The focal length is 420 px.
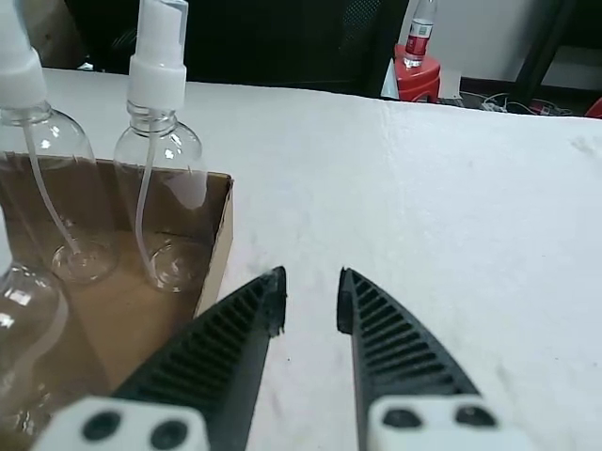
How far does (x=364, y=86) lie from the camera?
0.699 m

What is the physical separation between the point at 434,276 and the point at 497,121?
0.316 m

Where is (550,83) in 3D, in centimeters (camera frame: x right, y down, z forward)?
(109.4, -64.5, 192.0)

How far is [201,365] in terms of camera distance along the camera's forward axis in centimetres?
9.6

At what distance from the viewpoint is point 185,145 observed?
9.15 inches

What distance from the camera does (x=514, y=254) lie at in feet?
1.207

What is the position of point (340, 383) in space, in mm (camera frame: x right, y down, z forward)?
(20, 101, 271)

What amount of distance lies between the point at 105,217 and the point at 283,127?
0.824ft

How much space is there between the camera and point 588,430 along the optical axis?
0.851 feet

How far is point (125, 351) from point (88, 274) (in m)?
0.064

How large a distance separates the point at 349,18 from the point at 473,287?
1.463 feet

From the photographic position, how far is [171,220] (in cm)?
26.0

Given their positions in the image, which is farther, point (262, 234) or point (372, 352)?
point (262, 234)

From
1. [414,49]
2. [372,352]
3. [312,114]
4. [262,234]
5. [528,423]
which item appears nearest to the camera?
[372,352]

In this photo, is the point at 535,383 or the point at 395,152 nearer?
the point at 535,383

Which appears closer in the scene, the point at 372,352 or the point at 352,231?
the point at 372,352

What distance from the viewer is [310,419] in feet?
0.819

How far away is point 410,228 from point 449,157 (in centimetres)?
14.2

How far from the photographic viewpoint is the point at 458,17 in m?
1.793

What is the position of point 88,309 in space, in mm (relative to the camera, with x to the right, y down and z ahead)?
(-149, 57, 290)

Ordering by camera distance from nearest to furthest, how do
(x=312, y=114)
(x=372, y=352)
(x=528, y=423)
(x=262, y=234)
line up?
(x=372, y=352) < (x=528, y=423) < (x=262, y=234) < (x=312, y=114)

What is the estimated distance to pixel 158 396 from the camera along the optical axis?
3.42 inches

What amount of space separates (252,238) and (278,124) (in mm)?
189
